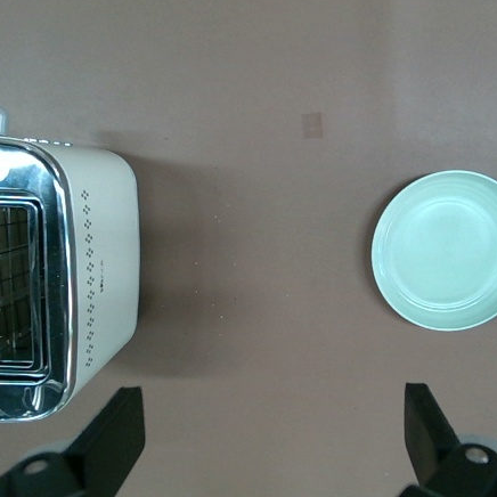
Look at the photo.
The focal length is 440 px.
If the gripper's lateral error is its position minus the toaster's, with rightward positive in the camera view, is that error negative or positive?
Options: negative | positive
positive
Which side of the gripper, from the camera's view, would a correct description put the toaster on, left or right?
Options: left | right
left
